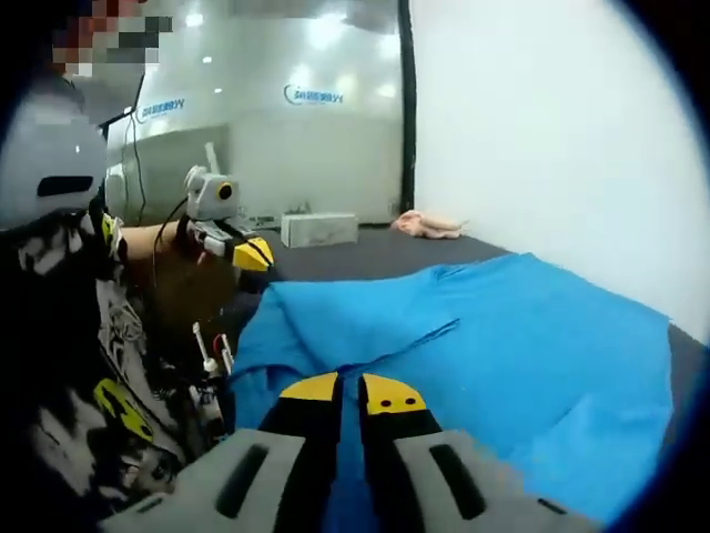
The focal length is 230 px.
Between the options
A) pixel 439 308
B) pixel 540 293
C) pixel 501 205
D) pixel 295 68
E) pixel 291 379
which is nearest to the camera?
pixel 291 379

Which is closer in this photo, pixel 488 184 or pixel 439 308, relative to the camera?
pixel 439 308

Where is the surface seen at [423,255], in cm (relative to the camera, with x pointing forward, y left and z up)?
(49.6, -15.1, 2.1)

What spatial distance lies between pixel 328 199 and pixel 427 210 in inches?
16.57

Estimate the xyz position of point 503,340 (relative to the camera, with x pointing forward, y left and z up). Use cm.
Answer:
(18.9, -14.7, -7.4)

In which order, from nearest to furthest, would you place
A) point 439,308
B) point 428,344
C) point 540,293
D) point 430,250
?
point 428,344 → point 439,308 → point 540,293 → point 430,250

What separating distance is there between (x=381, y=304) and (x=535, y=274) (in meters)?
0.36

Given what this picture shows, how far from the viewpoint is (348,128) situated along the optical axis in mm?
862

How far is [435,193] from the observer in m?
0.89

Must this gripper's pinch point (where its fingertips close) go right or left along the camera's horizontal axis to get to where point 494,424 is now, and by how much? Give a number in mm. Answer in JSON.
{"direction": "right", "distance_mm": 79}

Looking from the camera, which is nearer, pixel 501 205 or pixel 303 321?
pixel 303 321

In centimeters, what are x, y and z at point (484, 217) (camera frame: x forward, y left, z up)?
(68.1, -43.2, 16.1)

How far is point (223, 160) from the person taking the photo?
2.409 ft

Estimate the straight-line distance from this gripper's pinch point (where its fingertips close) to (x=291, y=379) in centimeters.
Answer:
6.7

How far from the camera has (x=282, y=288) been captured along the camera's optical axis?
0.27 m

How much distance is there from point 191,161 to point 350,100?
0.69 metres

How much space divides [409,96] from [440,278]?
98.1cm

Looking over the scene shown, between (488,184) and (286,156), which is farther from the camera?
(286,156)

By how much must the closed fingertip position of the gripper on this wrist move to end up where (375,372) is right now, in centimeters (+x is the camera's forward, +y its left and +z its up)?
(3.5, -0.5, -2.5)

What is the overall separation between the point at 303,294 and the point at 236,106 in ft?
2.84

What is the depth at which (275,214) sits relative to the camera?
89.1 cm

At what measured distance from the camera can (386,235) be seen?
2.260 feet

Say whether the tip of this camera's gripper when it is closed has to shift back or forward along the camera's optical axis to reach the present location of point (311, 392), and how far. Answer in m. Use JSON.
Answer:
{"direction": "back", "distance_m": 0.042}

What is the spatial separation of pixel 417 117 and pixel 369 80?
27.8 centimetres

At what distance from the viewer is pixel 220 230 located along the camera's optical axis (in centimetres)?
28.3

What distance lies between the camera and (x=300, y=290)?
26.8cm

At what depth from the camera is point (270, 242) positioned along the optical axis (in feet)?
1.88
